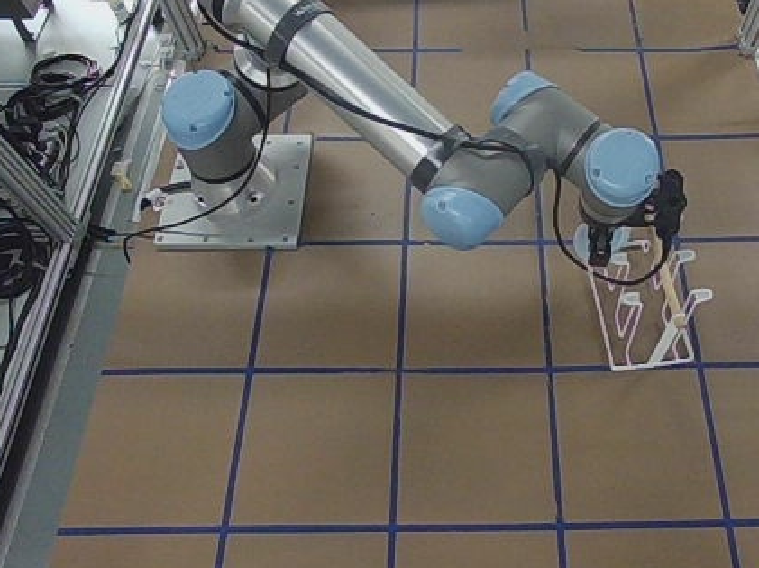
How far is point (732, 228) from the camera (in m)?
1.188
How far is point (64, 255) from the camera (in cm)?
194.5
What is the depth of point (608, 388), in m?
1.044
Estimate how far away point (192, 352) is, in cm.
107.9
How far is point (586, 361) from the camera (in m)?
1.064
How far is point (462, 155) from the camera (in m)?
0.669
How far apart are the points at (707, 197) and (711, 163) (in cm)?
8.4
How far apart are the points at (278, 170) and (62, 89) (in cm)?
151.2
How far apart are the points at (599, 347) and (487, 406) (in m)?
0.208
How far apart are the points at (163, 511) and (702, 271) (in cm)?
92.9
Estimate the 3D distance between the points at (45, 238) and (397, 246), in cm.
134.6
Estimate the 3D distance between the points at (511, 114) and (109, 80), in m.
2.087
